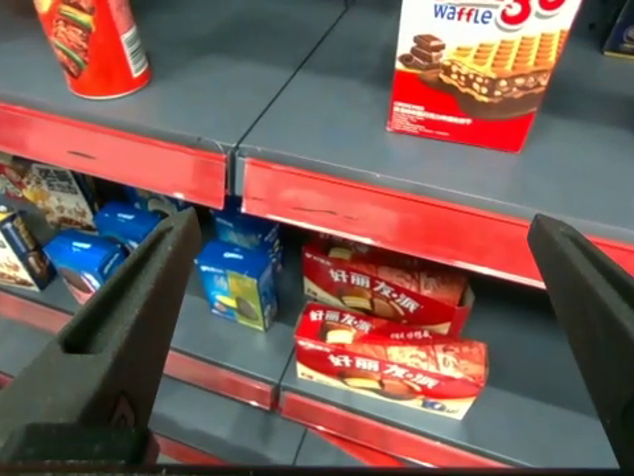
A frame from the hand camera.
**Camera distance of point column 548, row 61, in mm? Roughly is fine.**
258 mm

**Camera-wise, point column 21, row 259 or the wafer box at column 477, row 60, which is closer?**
The wafer box at column 477, row 60

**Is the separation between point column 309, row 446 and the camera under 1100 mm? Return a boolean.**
True

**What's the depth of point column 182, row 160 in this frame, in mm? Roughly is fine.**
331 mm

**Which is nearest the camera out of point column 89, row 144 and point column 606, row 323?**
Point column 606, row 323

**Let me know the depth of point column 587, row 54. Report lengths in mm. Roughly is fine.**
414 mm

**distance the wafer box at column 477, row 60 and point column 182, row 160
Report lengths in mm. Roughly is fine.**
219 mm

